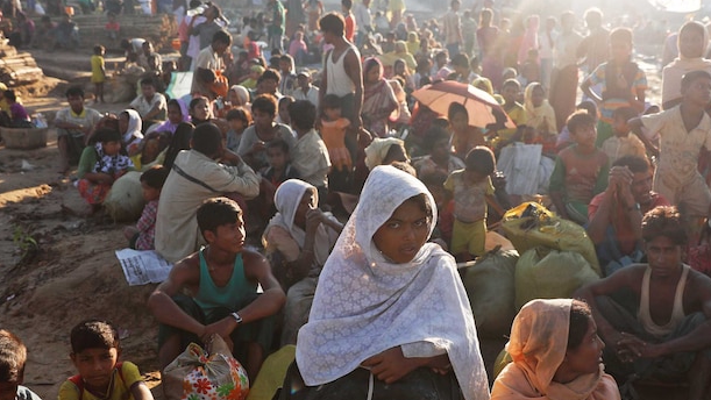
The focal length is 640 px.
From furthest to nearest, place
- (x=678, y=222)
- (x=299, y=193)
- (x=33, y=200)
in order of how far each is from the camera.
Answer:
1. (x=33, y=200)
2. (x=299, y=193)
3. (x=678, y=222)

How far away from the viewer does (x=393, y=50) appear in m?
13.7

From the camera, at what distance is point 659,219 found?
3.35 metres

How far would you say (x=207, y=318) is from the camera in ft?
11.9

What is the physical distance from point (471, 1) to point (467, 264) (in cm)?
3292

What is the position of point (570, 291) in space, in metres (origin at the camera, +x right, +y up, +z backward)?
(1.38, -0.59, -4.05)

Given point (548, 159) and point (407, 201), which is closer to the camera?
point (407, 201)

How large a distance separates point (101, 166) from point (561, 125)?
558 cm

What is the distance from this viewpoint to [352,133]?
6.61 meters

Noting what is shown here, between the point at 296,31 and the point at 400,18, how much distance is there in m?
4.37

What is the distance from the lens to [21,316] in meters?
4.97

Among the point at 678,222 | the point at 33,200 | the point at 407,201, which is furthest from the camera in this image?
the point at 33,200

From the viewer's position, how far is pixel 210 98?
798cm

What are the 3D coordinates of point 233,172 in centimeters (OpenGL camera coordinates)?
(-92, 21, -492)

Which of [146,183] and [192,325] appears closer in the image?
[192,325]

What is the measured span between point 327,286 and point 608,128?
467 centimetres

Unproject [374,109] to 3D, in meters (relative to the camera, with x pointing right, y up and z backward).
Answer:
(0.24, 1.14, -8.05)

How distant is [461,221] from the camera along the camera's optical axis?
487 centimetres

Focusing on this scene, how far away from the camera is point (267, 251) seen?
4.44 meters

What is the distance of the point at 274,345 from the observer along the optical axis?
3943 millimetres

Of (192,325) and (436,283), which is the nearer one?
(436,283)

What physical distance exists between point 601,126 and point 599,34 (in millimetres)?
2987

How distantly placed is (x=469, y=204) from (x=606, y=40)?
5.41 metres
